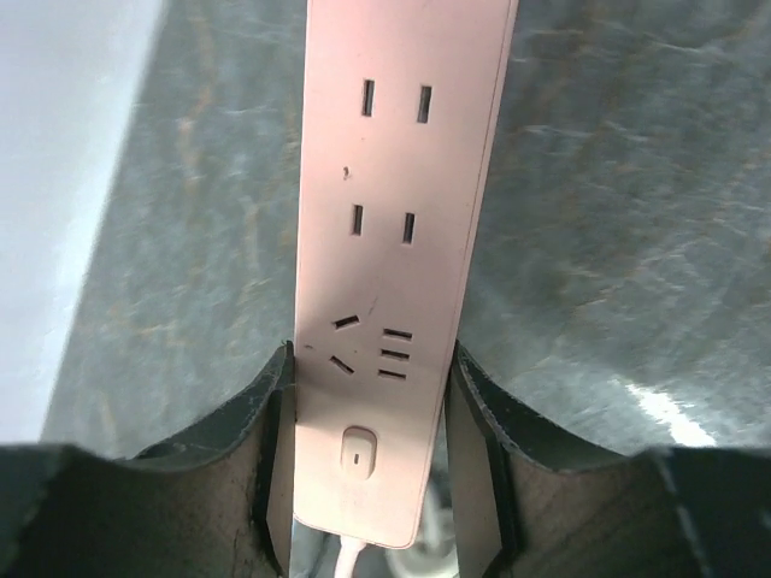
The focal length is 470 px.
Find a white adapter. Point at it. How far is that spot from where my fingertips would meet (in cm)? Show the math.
Where the fingertips would meet: at (377, 355), depth ≈ 14.9 cm
White adapter: at (405, 75), depth ≈ 9.9 cm
Ahead = object depth - fingertip depth = 9.9 - 14.9 = -5.0 cm
Right of the fingertips ≈ 0.7 cm
Down from the fingertips ≈ -6.6 cm
Total distance = sqrt(ahead^2 + right^2 + down^2) = sqrt((-5.0)^2 + 0.7^2 + (-6.6)^2) = 8.3 cm
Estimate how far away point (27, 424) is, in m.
0.540
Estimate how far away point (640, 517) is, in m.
0.041
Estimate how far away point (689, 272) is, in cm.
13.8
